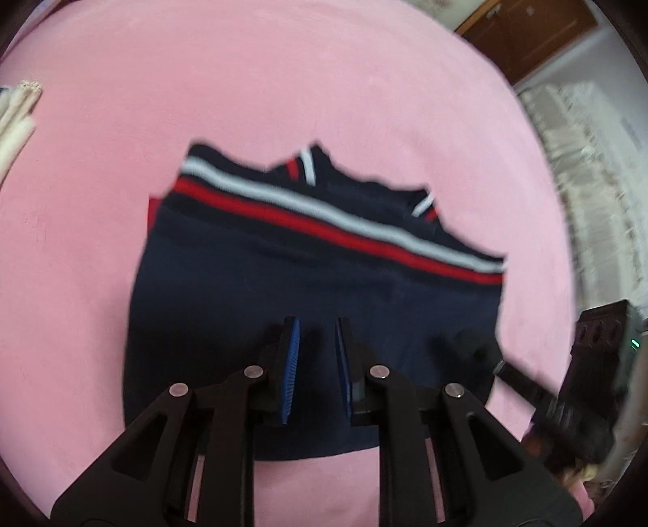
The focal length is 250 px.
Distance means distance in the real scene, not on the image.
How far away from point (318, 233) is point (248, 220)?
0.165ft

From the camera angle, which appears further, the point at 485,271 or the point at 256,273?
the point at 485,271

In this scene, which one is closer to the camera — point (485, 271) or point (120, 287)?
point (120, 287)

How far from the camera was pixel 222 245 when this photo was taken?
0.522 ft

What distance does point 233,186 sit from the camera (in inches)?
6.66

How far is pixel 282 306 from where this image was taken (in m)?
0.16

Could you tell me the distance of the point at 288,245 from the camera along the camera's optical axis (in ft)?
0.56

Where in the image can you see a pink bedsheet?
(283, 81)

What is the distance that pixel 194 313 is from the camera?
14.5 centimetres

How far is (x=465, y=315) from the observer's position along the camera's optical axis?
0.20m

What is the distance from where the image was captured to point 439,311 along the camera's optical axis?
0.20 metres

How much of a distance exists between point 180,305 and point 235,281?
0.04 metres

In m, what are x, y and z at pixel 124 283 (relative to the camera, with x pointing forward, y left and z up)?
(0.150, 0.151, -0.018)

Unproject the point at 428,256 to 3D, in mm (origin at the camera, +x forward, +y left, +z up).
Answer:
(202, -94, 4)

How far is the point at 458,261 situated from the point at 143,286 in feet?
0.87

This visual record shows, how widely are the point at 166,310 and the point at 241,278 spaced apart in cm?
5.8

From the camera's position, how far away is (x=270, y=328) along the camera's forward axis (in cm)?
15.8

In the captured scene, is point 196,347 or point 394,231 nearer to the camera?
point 196,347

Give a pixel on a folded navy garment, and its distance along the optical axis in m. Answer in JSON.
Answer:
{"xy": [283, 283], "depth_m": 0.166}
